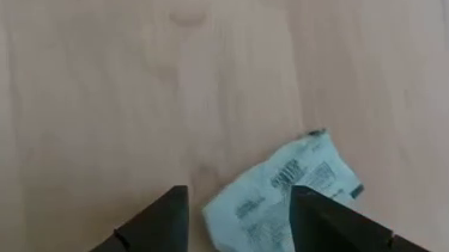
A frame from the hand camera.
How far into the scene is the crumpled sachet at 277,210, counting from the camera? Answer in inches. -> 5.1
How much lateral travel brings the tool tip in line with the crumpled sachet at 277,210? Answer in inches. Positive means right. -> 0.6
Which vertical adjustment, up or down in the camera picture, aims the jaws straight at the crumpled sachet at 277,210? -> down
